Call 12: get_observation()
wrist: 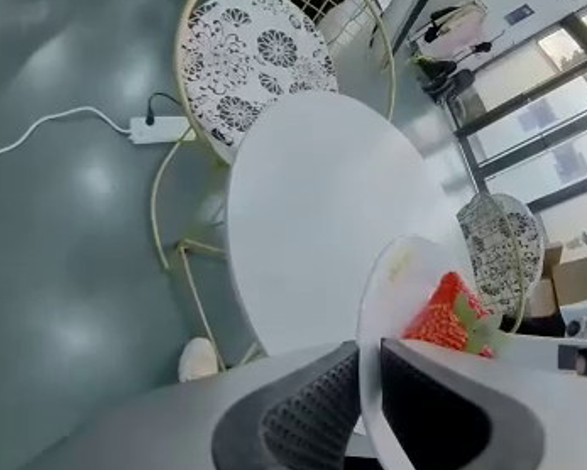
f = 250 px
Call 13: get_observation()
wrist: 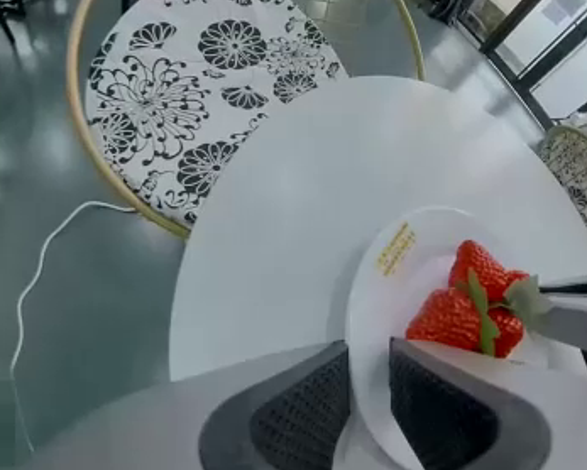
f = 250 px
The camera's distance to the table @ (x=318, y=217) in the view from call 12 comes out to 0.26 m.
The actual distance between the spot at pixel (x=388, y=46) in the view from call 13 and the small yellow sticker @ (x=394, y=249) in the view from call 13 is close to 2.53 m.
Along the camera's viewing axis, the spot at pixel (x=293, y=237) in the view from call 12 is 0.24 m out.
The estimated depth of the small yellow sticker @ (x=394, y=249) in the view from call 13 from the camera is 0.13 m.
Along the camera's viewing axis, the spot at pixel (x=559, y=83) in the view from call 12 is 1.96 m out.
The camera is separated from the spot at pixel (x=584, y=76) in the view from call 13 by 1.35 m.
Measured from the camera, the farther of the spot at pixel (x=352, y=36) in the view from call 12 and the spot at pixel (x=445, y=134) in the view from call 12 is the spot at pixel (x=445, y=134) in the view from call 12.
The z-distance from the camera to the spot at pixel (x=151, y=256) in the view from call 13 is 0.74 m.
